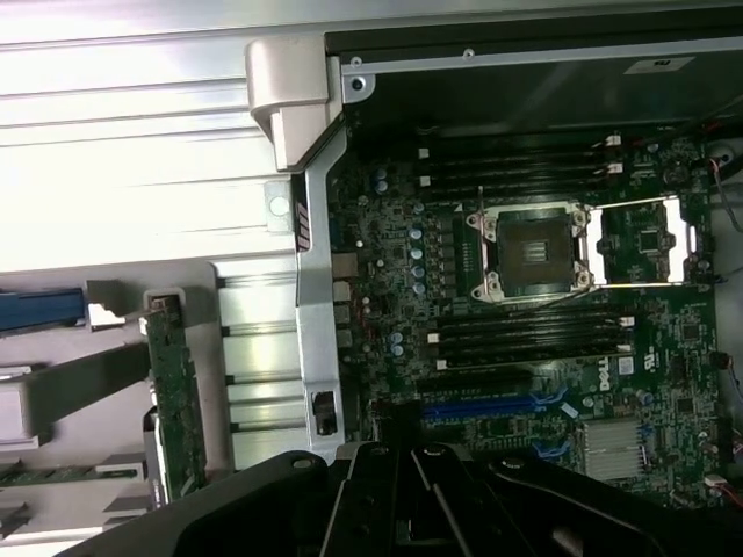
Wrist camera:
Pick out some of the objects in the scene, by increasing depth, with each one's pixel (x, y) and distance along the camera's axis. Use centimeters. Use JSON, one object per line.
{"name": "blue plastic part", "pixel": [17, 311], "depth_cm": 26.7}
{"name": "green circuit board", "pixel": [173, 376], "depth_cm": 31.0}
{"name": "green circuit board", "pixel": [52, 476], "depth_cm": 35.1}
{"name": "blue plastic part", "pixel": [532, 403], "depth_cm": 35.1}
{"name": "blue plastic part", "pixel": [554, 453], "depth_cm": 35.5}
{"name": "silver heatsink", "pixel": [612, 449], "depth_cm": 35.6}
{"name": "green circuit board", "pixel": [640, 418], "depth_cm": 35.9}

